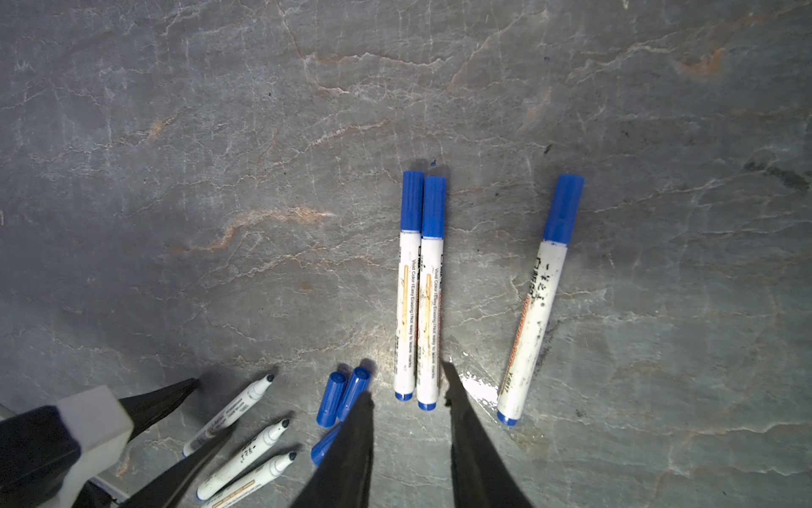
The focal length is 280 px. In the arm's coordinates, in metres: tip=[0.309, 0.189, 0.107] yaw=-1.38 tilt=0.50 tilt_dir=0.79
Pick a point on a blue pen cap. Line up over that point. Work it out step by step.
Blue pen cap: at (571, 182)
Going straight down, the gripper lands at: (451, 319)
Gap right in the picture ≈ 0.064 m
Gap up in the picture ≈ 0.077 m
Picture right, in the arm's axes = (cos(yaw), sin(yaw)) = (cos(-1.38), sin(-1.38)) = (0.190, -0.982)
Picture up, in the arm's axes = (-sin(yaw), cos(yaw)) = (0.982, 0.190)
Move = gap right × picture right + gap up × picture up = 0.064 × (0.190, -0.982) + 0.077 × (0.982, 0.190) = (0.088, -0.048) m
New position = tip + move = (0.309, 0.189) + (0.088, -0.048) = (0.397, 0.141) m
Length of the move = √(0.088² + (-0.048)²) = 0.100 m
Lined up already (within 0.02 m)? 0.100 ≥ 0.02, so no
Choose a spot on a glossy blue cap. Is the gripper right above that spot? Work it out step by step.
Glossy blue cap: at (336, 382)
Going straight down, the gripper lands at: (451, 319)
Gap right in the picture ≈ -0.079 m
Gap up in the picture ≈ -0.046 m
Picture right, in the arm's axes = (cos(yaw), sin(yaw)) = (cos(-1.38), sin(-1.38)) = (0.190, -0.982)
Picture up, in the arm's axes = (-sin(yaw), cos(yaw)) = (0.982, 0.190)
Move = gap right × picture right + gap up × picture up = -0.079 × (0.190, -0.982) + (-0.046) × (0.982, 0.190) = (-0.060, 0.069) m
New position = tip + move = (0.309, 0.189) + (-0.060, 0.069) = (0.249, 0.258) m
Length of the move = √((-0.060)² + 0.069²) = 0.091 m
Lined up (within 0.02 m)? 0.091 ≥ 0.02, so no
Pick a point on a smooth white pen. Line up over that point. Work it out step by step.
Smooth white pen: at (269, 436)
Going straight down, the gripper lands at: (451, 319)
Gap right in the picture ≈ -0.140 m
Gap up in the picture ≈ -0.095 m
Picture right, in the arm's axes = (cos(yaw), sin(yaw)) = (cos(-1.38), sin(-1.38)) = (0.190, -0.982)
Picture up, in the arm's axes = (-sin(yaw), cos(yaw)) = (0.982, 0.190)
Move = gap right × picture right + gap up × picture up = -0.140 × (0.190, -0.982) + (-0.095) × (0.982, 0.190) = (-0.120, 0.119) m
New position = tip + move = (0.309, 0.189) + (-0.120, 0.119) = (0.189, 0.308) m
Length of the move = √((-0.120)² + 0.119²) = 0.169 m
Lined up already (within 0.02 m)? 0.169 ≥ 0.02, so no
